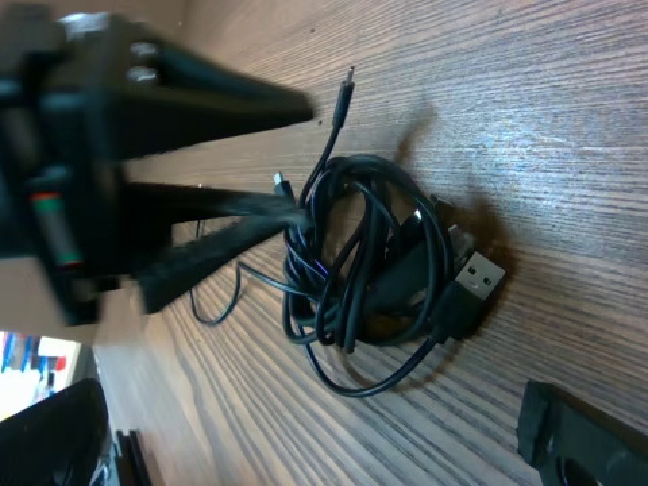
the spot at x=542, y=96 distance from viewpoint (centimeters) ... 15.1
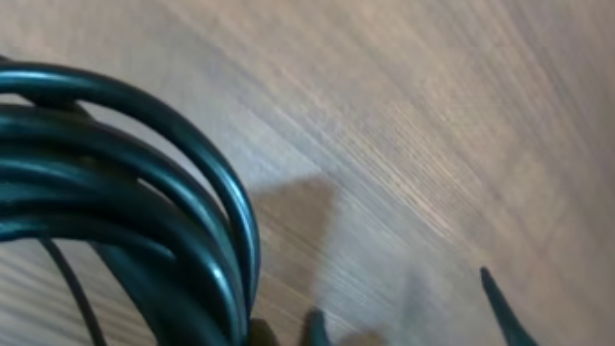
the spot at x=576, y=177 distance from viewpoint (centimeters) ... 53.0
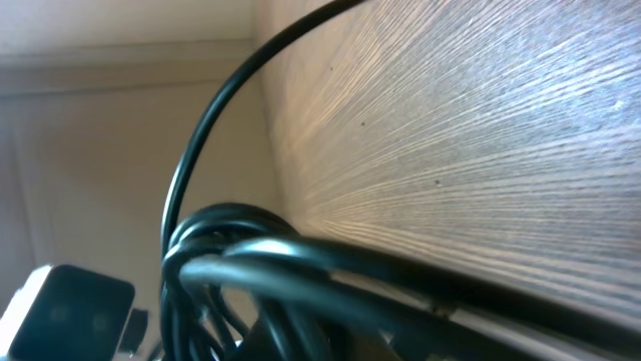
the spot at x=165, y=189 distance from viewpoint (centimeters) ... 79.0
